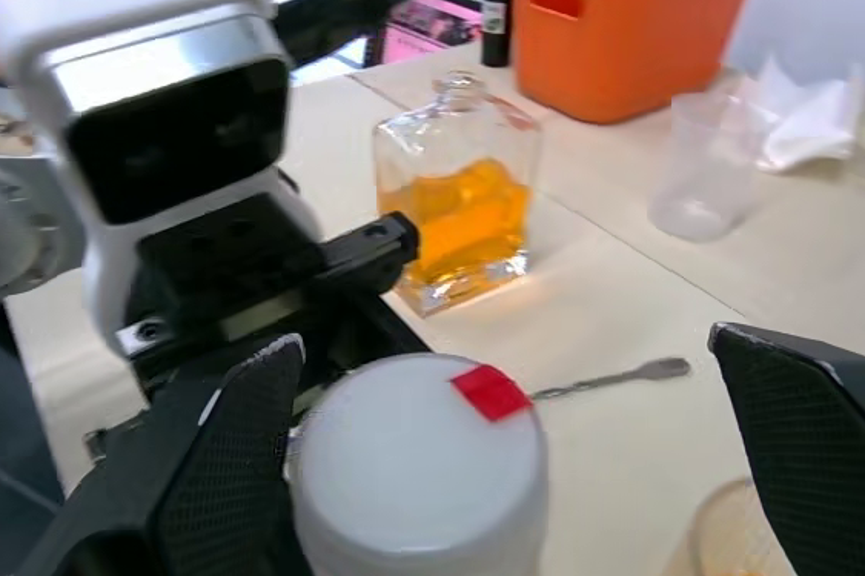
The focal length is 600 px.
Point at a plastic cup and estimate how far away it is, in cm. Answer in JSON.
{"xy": [704, 197], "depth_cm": 45.0}
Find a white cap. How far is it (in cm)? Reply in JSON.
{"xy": [421, 493], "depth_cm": 7.7}
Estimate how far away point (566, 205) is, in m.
0.502
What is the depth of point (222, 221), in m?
0.136
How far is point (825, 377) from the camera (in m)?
0.072
